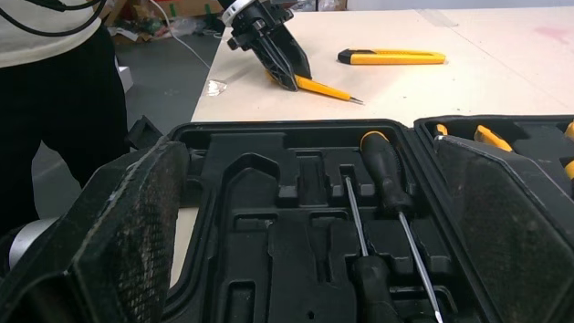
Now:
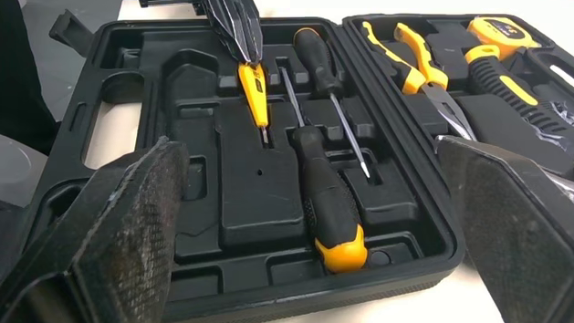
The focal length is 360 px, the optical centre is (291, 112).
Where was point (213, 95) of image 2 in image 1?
[271, 205]
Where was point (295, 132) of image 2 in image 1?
[355, 263]
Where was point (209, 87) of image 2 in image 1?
[269, 195]
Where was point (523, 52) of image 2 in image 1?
out of view
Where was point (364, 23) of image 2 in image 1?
[439, 126]
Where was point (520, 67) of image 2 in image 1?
out of view
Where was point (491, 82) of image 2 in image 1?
out of view
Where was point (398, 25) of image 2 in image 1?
[478, 128]
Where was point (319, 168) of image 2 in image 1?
[381, 316]
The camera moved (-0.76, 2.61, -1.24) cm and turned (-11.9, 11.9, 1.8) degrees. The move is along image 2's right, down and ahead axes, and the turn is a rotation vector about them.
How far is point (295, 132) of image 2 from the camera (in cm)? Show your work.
In image 1: (355, 263)
Lens distortion: small
Without the rotation = (355, 263) rotated by (11.9, -11.9, -1.8) degrees = (281, 178)
Parallax in y = 178 - 132 = 46 px
Pixels from centre = 178 - 112 = 66 px
Depth = (focal length · move down - pixels from centre · move ahead) / parallax = (360 · 2.61 - 66 · (-1.24)) / 46 = (939.6 - (-81.84)) / 46 = 1021.44 / 46 = 22.2 cm
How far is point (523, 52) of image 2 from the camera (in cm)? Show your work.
In image 1: out of view, so can't triangulate
Depth by eye ≈ 30.3 cm
